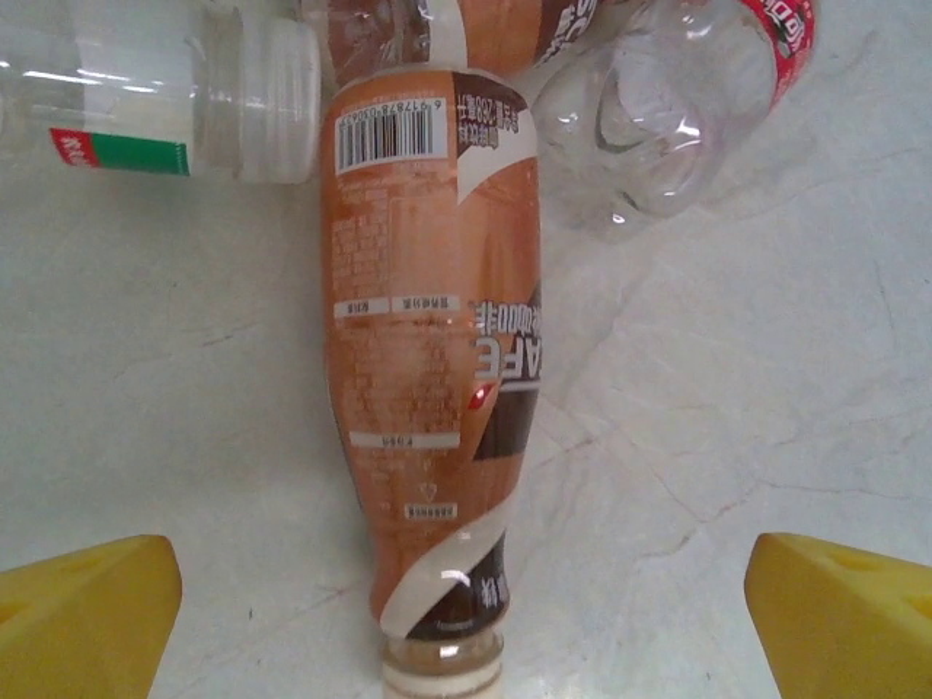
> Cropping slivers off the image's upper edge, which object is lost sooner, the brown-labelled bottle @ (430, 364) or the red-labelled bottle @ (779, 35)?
The red-labelled bottle
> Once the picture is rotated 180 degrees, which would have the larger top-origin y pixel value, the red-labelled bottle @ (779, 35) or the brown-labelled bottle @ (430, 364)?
The red-labelled bottle
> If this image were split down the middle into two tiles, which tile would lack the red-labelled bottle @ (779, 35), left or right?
Left
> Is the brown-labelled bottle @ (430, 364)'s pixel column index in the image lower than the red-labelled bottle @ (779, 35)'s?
Yes
